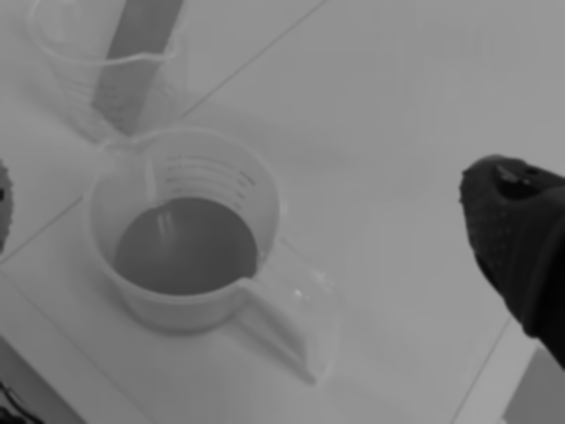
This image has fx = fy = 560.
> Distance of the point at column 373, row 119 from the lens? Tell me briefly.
It's roughly 40.6 centimeters from the lens.
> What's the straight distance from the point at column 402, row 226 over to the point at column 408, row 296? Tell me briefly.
It comes to 4.7 centimeters.
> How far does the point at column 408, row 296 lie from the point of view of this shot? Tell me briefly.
The depth is 34.2 centimeters.
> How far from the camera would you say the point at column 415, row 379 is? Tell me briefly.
Its depth is about 31.9 centimeters.
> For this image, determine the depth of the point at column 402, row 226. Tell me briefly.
I'd say 36.5 centimeters.
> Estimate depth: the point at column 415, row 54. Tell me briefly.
Around 44.2 centimeters.
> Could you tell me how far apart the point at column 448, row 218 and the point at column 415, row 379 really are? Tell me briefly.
That's roughly 11.0 centimeters.
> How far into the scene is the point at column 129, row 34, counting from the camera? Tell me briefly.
I'd say 34.6 centimeters.
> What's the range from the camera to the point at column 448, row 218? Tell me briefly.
It's about 37.1 centimeters away.
